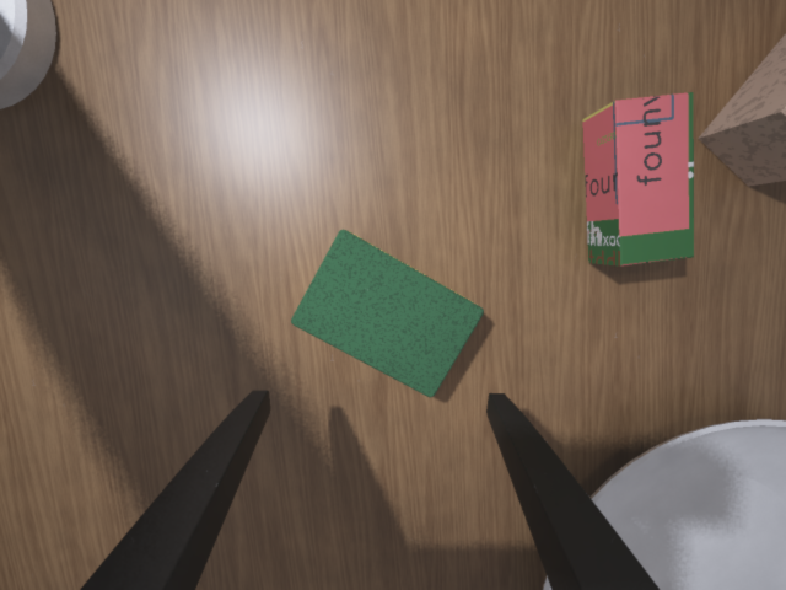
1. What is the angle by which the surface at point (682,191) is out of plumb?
Around 90 deg
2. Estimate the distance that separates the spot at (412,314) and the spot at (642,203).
Around 13.1 centimetres
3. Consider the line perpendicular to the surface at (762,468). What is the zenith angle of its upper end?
Around 20 deg
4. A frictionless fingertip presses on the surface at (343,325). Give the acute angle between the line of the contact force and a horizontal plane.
Around 90 deg
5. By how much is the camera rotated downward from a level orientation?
Around 82 deg
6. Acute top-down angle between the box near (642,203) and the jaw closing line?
Around 82 deg
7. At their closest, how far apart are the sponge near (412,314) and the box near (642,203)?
Around 7.4 centimetres
